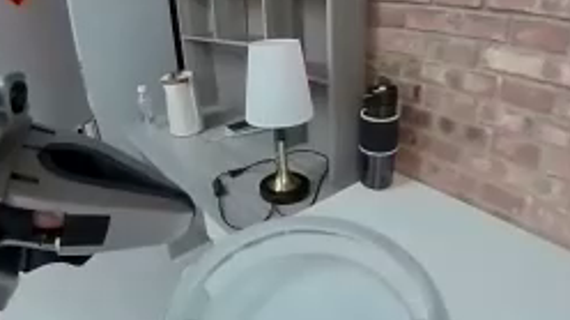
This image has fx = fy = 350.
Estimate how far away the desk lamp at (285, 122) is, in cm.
77.4
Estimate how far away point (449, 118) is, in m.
0.750
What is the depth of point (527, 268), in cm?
58.8
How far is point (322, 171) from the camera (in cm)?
97.9
